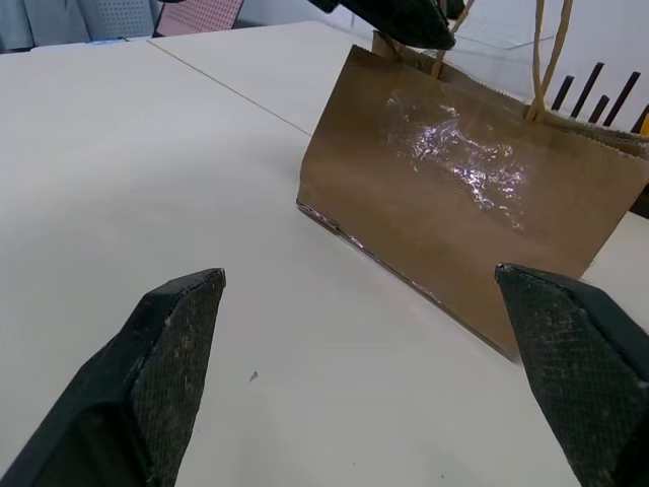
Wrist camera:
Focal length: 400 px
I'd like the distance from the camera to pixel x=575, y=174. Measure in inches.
8.1
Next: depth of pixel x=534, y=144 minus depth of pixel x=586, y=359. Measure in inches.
5.8
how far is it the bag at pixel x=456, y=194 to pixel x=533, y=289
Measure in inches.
6.6
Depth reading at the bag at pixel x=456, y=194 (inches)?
9.5
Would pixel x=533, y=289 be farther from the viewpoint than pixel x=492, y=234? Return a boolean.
false
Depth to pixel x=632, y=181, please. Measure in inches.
7.5
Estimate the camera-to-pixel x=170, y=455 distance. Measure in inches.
2.7
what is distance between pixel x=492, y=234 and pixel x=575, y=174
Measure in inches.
2.0
